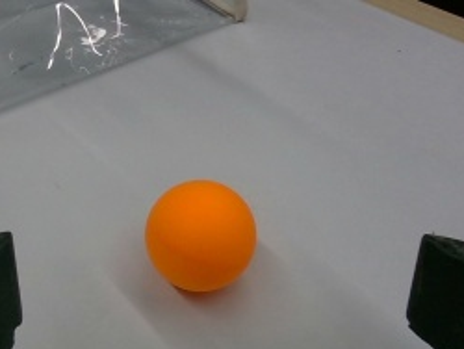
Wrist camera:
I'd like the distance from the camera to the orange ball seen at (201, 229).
0.130 meters from the camera.

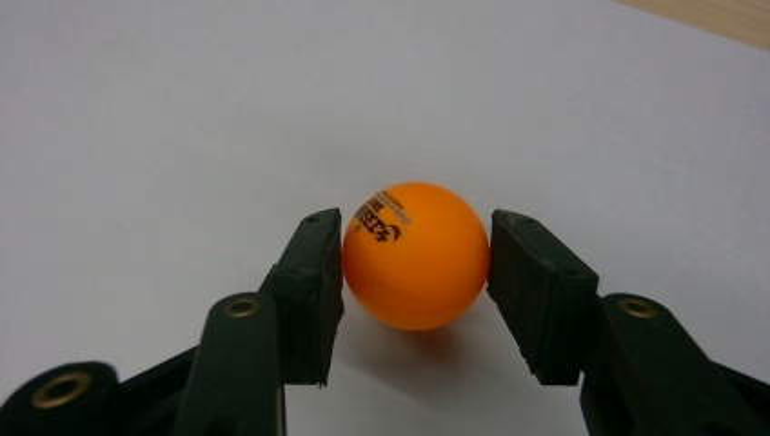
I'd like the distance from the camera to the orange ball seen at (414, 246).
0.081 meters from the camera.

